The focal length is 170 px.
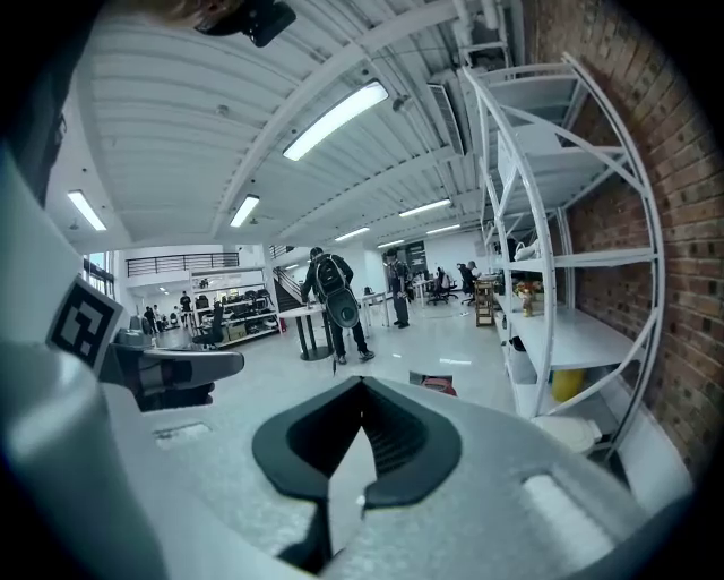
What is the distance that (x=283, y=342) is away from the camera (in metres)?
3.331

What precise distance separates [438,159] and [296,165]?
2090mm

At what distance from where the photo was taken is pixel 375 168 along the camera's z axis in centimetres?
246.1

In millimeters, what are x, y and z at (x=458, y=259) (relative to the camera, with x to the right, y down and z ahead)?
(2635, -930, 4424)

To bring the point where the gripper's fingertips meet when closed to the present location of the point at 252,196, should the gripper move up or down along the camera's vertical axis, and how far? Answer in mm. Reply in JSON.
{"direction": "up", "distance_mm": 1435}

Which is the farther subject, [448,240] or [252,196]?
[448,240]

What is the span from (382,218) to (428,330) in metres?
3.210

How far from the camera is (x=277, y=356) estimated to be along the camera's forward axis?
8.554ft

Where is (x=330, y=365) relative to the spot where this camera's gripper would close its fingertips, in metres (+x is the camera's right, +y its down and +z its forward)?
(-0.440, 0.897, 2.027)

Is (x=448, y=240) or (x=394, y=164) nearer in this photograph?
(x=394, y=164)

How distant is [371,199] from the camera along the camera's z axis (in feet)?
11.820

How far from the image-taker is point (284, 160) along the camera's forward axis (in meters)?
1.869

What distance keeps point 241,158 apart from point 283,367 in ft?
9.382

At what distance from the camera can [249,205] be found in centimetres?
216.2

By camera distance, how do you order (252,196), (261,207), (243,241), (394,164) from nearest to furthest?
1. (252,196)
2. (394,164)
3. (261,207)
4. (243,241)

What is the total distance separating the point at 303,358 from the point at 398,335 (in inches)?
63.10

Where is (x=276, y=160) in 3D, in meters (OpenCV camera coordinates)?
(-1.187, -1.786, 1.816)

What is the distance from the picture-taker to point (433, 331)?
2817 mm

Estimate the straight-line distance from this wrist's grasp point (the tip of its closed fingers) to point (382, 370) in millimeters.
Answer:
1922

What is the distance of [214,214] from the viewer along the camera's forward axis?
254.1cm

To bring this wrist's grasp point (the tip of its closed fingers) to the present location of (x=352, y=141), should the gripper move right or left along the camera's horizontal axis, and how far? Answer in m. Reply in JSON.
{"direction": "left", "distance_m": 0.156}

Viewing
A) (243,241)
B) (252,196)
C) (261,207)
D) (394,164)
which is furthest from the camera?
(243,241)

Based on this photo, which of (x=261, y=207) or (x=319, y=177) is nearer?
(x=319, y=177)

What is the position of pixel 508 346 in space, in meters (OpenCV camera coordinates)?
(1.202, 0.444, 1.156)

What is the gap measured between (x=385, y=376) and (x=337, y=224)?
4.107 meters

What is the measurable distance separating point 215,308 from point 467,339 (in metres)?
4.520

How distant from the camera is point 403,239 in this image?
4.629m
